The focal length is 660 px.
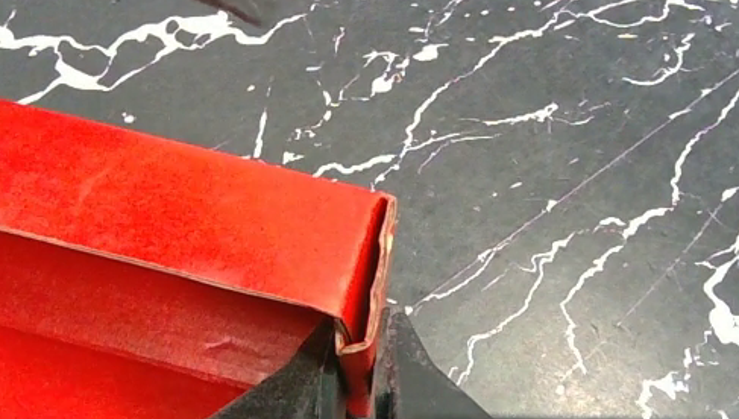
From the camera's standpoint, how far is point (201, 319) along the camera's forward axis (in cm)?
17.5

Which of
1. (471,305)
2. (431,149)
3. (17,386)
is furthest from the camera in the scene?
(431,149)

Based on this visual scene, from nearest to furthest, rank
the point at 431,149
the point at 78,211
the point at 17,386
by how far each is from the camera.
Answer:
the point at 78,211, the point at 17,386, the point at 431,149

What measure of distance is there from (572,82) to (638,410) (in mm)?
115

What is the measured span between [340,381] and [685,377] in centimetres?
11.7

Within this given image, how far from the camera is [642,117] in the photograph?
0.746ft

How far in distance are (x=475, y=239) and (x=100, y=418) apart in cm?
11.4

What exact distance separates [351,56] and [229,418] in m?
0.165

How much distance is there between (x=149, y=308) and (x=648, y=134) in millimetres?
170

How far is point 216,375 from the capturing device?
0.555 ft

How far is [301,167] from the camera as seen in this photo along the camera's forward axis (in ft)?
0.678

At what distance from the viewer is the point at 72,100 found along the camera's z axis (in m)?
0.212

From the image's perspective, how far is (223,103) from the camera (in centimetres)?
21.6

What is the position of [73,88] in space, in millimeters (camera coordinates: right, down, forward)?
(-94, -38, 214)

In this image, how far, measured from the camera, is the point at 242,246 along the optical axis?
101 millimetres

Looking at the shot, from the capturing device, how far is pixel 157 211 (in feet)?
0.339

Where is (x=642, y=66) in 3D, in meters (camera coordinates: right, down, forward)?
(0.100, -0.052, 0.239)

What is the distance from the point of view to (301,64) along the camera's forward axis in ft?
0.741

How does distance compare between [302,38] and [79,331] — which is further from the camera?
[302,38]

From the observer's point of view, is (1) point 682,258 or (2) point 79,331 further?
(1) point 682,258

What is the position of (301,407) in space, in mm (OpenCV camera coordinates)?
(-9, 27, 87)

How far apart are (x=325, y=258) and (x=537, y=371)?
0.344 feet

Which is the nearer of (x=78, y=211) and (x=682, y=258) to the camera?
(x=78, y=211)
